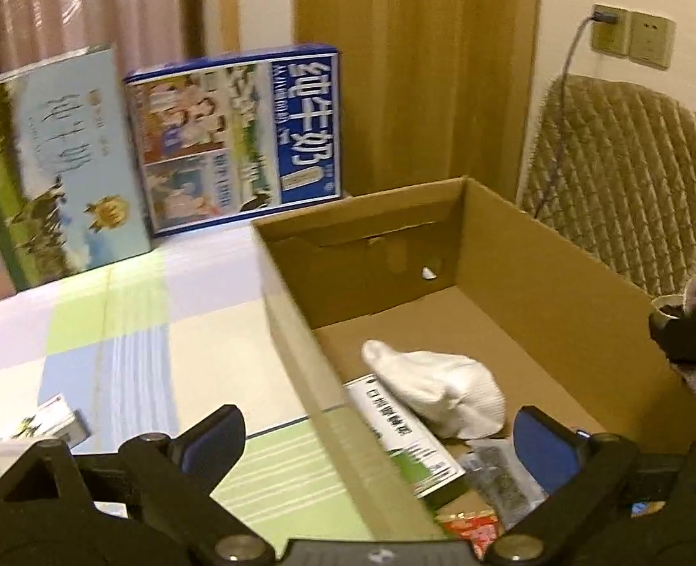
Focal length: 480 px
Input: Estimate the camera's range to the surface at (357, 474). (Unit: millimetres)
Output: ~257 millimetres
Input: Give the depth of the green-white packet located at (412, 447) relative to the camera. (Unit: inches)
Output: ~12.1 inches
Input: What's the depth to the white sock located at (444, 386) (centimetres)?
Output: ~30.7 centimetres
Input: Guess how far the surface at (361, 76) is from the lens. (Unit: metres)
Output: ~0.717 metres
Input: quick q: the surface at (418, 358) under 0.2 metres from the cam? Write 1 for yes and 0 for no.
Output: 0
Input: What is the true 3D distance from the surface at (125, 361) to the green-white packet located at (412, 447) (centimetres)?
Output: ~29.4 centimetres
